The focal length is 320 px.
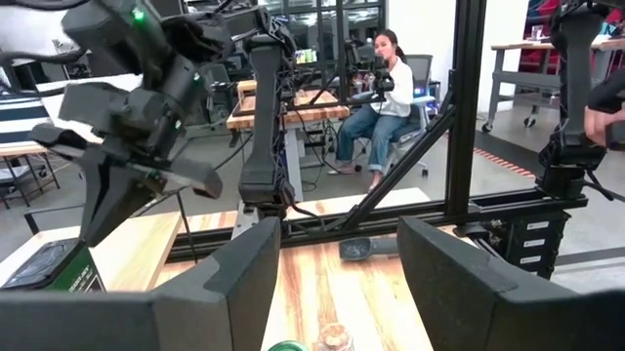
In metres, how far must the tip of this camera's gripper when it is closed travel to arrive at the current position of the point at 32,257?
0.254

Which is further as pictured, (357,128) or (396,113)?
(357,128)

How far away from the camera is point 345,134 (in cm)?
299.3

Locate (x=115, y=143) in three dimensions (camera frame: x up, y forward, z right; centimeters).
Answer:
(3.2, 28.9, -18.3)

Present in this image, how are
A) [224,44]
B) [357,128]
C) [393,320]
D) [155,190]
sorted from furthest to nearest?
[357,128]
[393,320]
[224,44]
[155,190]

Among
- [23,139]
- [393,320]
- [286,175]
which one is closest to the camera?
[393,320]

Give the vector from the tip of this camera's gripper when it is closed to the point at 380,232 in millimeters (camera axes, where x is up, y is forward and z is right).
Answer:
(-87, 509, 118)

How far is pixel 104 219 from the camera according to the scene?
11.22 inches

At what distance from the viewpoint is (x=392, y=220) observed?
25.13 inches

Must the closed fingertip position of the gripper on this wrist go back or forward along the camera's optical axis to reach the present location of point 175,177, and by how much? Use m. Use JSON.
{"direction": "forward", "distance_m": 0.180}

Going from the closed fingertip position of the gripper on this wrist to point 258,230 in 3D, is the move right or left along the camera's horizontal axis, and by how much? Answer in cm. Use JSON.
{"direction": "left", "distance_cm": 2.6}

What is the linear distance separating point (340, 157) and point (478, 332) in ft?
10.166

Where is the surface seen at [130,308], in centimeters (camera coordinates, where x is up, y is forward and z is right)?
(-1.4, 3.4, -2.0)

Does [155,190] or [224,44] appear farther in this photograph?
[224,44]

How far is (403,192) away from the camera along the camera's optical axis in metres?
0.778

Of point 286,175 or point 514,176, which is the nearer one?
point 286,175

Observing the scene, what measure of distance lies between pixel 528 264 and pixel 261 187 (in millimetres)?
592

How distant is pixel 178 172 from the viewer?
0.923 feet

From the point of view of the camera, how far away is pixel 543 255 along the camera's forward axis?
0.669 m

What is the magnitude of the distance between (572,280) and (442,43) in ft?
9.902

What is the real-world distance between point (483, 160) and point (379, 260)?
2.676 metres

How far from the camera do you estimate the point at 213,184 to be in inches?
11.84

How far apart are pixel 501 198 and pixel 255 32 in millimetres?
594

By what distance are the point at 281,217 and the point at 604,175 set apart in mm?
2992

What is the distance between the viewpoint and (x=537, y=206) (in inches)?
24.87

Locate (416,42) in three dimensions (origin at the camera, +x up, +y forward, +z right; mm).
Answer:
(1586, 3668, 1187)

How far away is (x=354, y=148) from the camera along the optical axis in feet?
10.172
